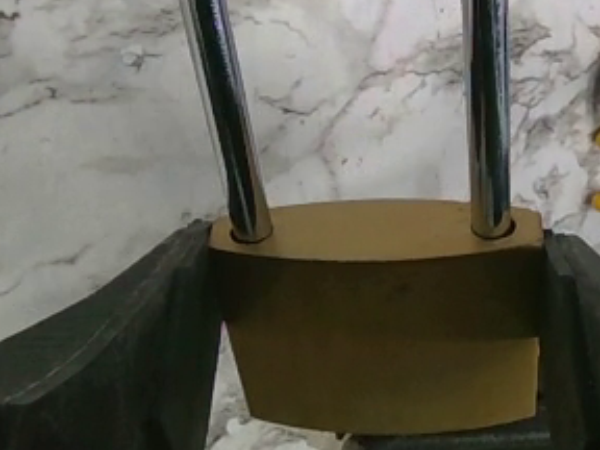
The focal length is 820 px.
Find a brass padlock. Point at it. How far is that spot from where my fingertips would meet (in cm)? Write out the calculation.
Where the fingertips would meet: pixel (382, 251), depth ≈ 14.9 cm
Brass padlock: pixel (382, 315), depth ≈ 13.9 cm
Ahead = object depth − fingertip depth = 13.9 − 14.9 = -1.0 cm
Right of the fingertips ≈ 0.0 cm
Down from the fingertips ≈ 1.0 cm
Distance = √(ahead² + right² + down²) = √((-1.0)² + 0.0² + 1.0²) = 1.4 cm
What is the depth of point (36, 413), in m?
0.071
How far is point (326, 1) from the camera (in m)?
0.290
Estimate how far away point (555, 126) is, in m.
0.438
